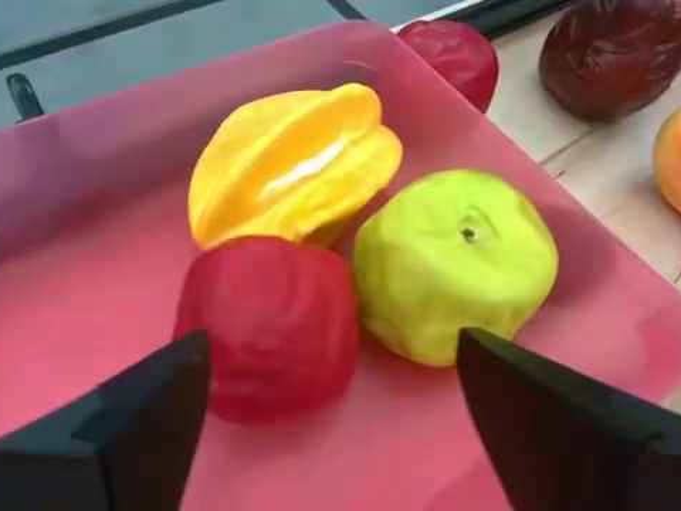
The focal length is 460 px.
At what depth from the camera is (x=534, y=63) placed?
12.98 inches

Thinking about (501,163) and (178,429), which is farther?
(501,163)

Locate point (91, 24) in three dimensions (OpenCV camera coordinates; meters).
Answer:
(-0.857, -0.795, 1.505)

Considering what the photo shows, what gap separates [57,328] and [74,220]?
4.8cm

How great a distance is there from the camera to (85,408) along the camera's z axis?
0.06 m

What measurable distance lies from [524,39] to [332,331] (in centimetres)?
30.4

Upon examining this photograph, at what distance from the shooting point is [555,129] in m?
0.30

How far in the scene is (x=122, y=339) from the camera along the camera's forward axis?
0.594ft

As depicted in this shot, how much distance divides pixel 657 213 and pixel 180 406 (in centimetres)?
28.7

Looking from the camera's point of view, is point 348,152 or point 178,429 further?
point 348,152

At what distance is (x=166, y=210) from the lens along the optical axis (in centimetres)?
21.5

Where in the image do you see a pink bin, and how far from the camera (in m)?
(14, 327), 0.174 m

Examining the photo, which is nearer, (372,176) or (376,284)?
(376,284)

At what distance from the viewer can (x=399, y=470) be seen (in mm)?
176

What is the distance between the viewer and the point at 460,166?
201mm

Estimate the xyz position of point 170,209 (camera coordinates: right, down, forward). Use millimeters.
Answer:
(-82, -22, 216)

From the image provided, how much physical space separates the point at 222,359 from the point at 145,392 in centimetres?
5.8

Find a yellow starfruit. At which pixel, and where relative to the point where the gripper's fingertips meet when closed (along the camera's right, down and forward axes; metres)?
[290,156], offset (-0.020, -0.058, 0.068)

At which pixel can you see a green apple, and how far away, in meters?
(457, 263), 0.149 meters

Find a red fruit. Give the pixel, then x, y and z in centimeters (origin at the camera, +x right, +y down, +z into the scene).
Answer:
(267,327), at (-2.1, 2.0, 12.6)

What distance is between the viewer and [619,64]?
26.4 centimetres
